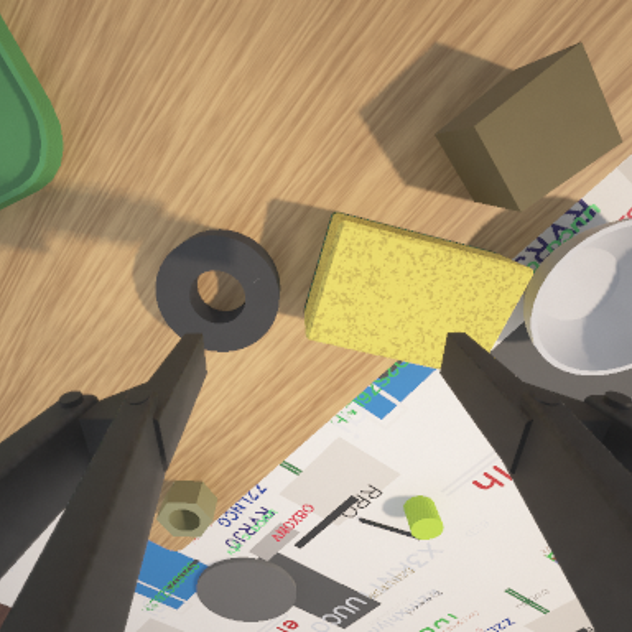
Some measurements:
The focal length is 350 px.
**Question:** Sideways adjustment for the hex key?
**Answer:** Right by 7.2 centimeters

**Question:** Which direction, left or right, aligns the end effector with the nut?
**Answer:** Left

**Question:** fingertip offset to the cap at 423,517 in gripper frame?
**Answer:** Right by 9.2 centimeters, down by 19.1 centimeters and forward by 8.5 centimeters

**Question:** How much approach distance remains between the fingertips and the coaster at 246,590?
**Answer:** 9.9 centimeters

**Question:** To get the tool pointing straight at the block at 530,130, which way do I go and by how much?
**Answer:** Right by 8.5 centimeters and up by 6.9 centimeters

**Question:** Would the gripper still be short of the block at 530,130 after advancing 9 centimeters in the direction it points? Answer yes or no.
**Answer:** No

**Question:** How much do the fingers need to go left or right to get in line with the roll of tape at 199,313?
**Answer:** Left by 6.4 centimeters

**Question:** Distance from the end of the fingers to the bowl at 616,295, please.
**Answer:** 20.7 centimeters

